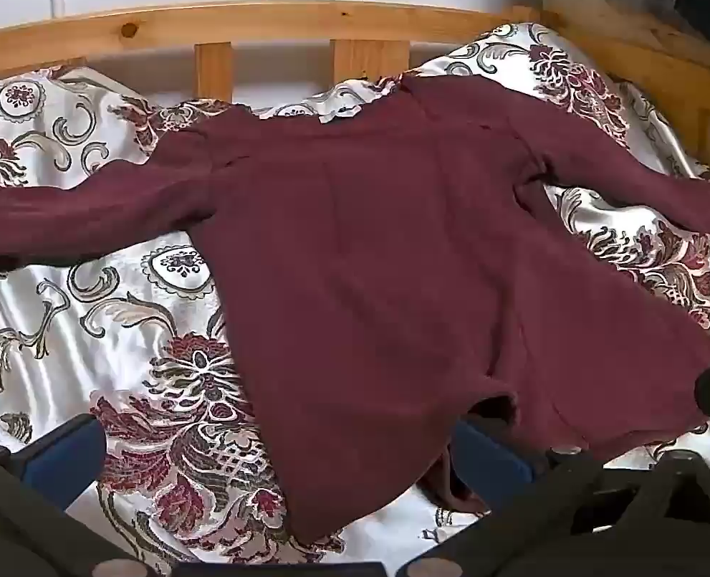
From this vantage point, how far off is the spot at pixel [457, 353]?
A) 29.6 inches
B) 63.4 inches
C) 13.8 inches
C
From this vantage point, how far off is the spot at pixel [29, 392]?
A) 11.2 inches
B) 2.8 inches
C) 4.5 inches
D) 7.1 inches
A
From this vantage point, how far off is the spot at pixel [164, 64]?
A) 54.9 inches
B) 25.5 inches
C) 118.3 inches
B
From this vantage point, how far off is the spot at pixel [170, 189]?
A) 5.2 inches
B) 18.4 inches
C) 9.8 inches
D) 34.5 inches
B
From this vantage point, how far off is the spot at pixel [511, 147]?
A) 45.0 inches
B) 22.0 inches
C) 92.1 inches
B
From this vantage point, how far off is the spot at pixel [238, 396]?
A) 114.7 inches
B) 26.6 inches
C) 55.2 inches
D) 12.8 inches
D
